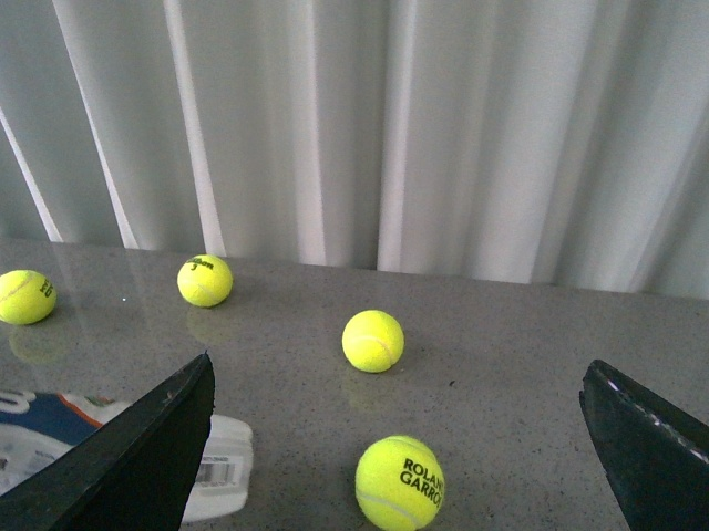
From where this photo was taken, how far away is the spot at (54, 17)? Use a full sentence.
The z-distance from the camera to the spot at (54, 17) is 0.552 m.
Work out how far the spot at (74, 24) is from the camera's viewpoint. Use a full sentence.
From where the picture was taken, the spot at (74, 24) is about 0.534 m away.
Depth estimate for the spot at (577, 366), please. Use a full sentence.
As far as I can tell, the spot at (577, 366) is 0.509 m from the camera.
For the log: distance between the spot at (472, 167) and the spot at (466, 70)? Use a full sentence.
In the real scene, the spot at (472, 167) and the spot at (466, 70) are separated by 0.128 m, point to point.
